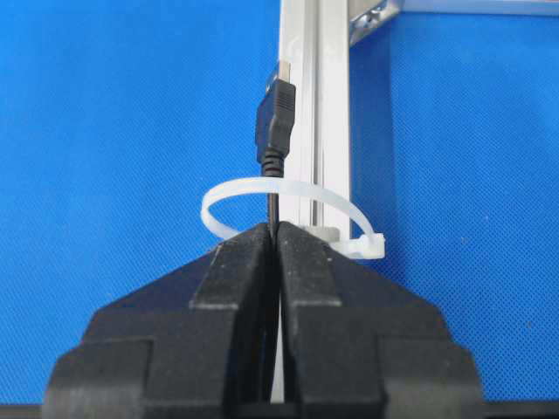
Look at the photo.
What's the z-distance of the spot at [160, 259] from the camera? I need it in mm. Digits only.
227
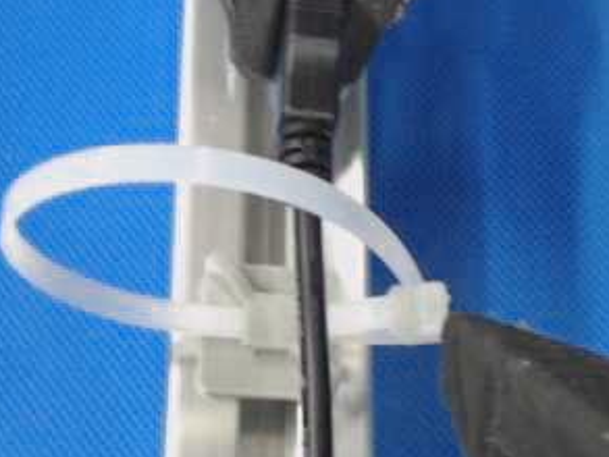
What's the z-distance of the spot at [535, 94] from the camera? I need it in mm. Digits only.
249
